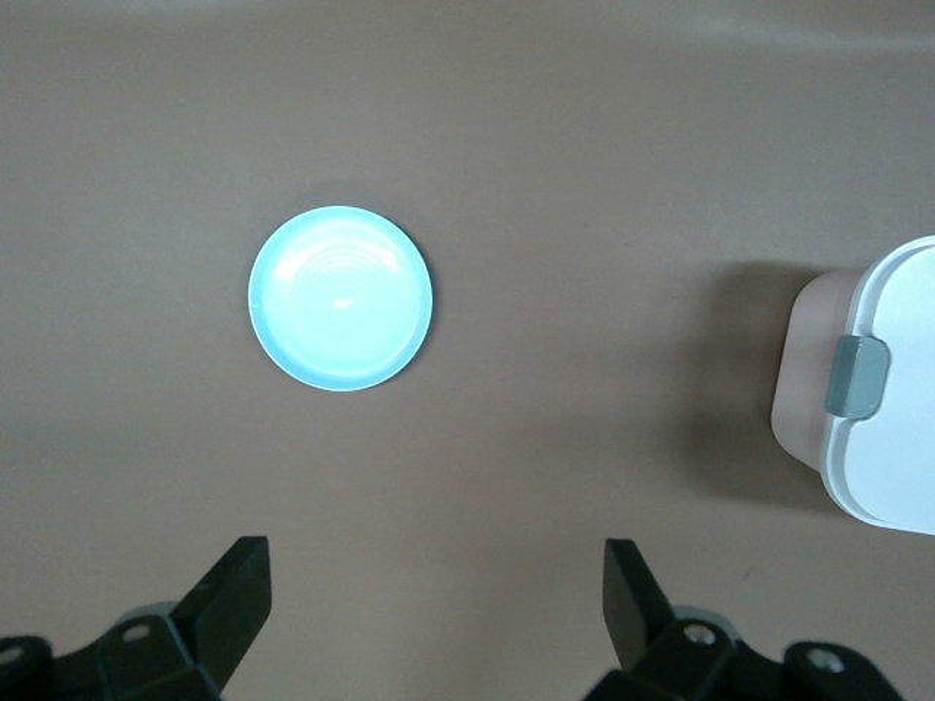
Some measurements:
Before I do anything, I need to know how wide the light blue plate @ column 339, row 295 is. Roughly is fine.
That'd be about 18 centimetres.
